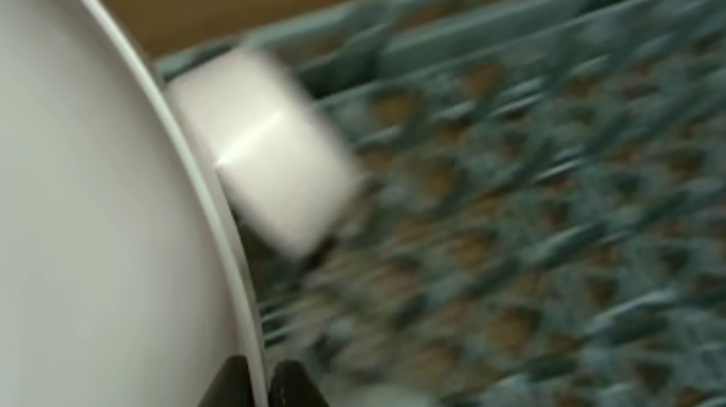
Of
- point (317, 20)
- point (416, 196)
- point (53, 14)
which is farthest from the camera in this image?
point (416, 196)

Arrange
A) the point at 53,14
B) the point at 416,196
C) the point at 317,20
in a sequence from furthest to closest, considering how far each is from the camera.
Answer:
the point at 416,196 → the point at 317,20 → the point at 53,14

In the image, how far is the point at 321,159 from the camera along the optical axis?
308 mm

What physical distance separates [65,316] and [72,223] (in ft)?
0.057

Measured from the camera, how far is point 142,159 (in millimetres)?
103

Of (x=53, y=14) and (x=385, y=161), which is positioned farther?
(x=385, y=161)

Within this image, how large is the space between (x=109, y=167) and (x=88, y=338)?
0.104 feet

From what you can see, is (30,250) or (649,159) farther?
(649,159)

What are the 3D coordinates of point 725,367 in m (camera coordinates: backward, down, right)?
(-0.403, 0.093, 0.204)

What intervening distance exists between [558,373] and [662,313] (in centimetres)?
7.6

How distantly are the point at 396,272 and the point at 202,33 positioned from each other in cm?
22.8

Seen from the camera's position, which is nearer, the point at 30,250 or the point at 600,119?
the point at 30,250

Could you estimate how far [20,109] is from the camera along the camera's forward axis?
10.3 centimetres

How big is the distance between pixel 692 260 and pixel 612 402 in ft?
0.345

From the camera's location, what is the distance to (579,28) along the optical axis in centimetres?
47.2

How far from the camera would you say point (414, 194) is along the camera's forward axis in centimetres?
41.6

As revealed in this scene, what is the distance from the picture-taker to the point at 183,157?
99 millimetres

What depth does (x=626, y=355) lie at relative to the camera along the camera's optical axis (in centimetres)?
39.8

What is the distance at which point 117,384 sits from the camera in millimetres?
109

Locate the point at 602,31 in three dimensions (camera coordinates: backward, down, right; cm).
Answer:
(-47.2, -12.3, 16.8)

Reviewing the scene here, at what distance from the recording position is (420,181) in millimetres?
419

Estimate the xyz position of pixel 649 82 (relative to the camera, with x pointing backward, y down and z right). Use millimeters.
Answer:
(-465, -85, 195)
